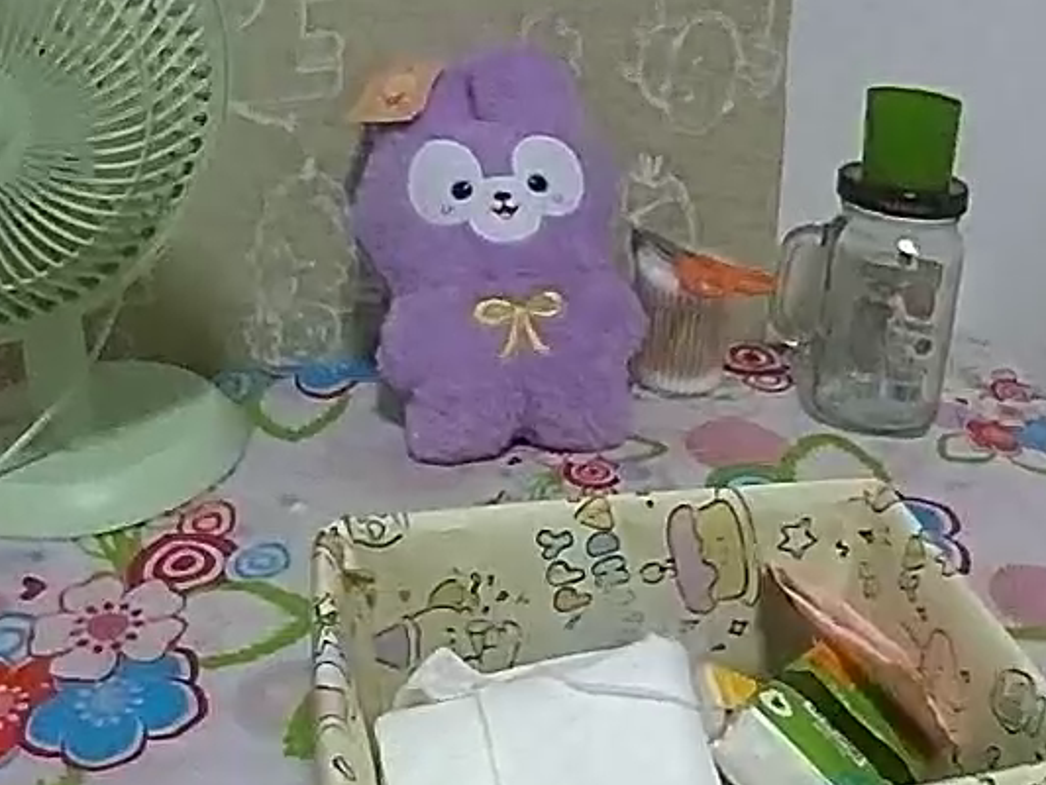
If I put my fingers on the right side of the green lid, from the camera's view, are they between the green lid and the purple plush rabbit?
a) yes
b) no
b
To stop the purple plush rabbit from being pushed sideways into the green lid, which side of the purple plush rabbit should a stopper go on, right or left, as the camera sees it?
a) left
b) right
b
